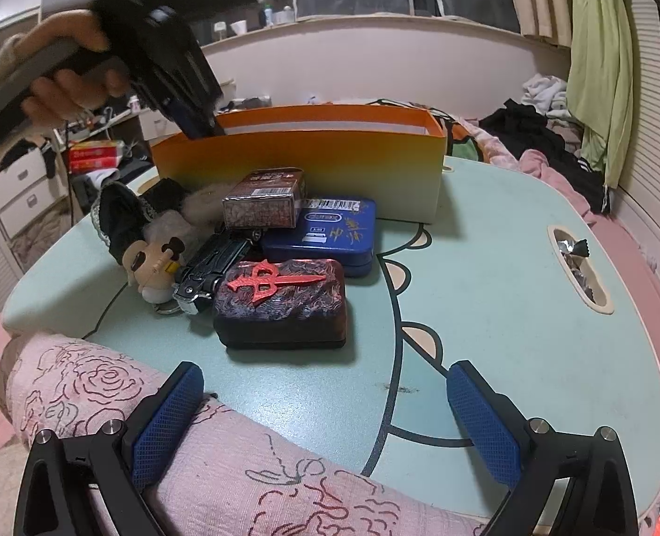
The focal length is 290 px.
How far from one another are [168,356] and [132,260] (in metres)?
0.062

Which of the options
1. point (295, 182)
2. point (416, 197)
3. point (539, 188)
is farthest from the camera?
point (539, 188)

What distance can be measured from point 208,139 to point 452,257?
0.649ft

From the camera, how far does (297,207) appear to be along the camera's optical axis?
0.167m

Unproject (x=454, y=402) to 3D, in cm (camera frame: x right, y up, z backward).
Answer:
(4.9, -5.2, -9.6)

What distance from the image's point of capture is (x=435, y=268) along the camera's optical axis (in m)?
0.170

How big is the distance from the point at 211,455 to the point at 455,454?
89mm

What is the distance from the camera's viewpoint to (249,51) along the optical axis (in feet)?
3.894

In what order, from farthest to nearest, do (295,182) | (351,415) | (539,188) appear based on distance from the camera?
(539,188) > (295,182) > (351,415)

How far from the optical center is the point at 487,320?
0.136 metres

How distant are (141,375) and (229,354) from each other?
4.6cm

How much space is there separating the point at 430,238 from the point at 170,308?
0.177 meters

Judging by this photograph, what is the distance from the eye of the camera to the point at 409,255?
181mm

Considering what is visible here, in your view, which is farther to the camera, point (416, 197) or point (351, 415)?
point (416, 197)

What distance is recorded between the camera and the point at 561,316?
0.430 ft

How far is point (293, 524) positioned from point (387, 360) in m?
0.082

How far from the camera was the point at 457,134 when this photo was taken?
34.2cm

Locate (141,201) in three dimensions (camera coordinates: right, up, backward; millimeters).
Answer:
(-137, 50, -176)

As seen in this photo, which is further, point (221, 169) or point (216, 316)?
point (221, 169)

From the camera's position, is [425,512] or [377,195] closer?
[425,512]

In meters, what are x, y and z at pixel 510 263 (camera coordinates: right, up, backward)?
(0.124, 0.004, -0.171)

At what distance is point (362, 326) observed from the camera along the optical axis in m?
0.140

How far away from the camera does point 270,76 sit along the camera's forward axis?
1.266m
